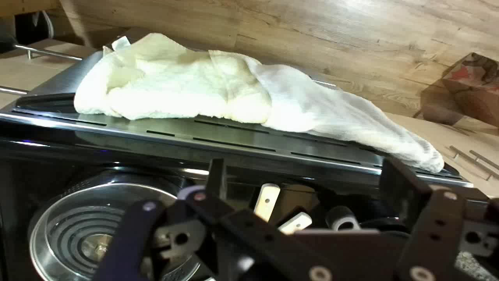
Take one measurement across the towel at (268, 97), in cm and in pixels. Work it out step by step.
Physical span ≈ 51.4 cm
Endpoints: (92, 68), (388, 118)
Span in the image = √((388 − 92)² + (118 − 68)²) = 300 px
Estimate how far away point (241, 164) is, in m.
0.388
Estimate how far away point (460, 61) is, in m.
1.363
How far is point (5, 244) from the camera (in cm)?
37.6
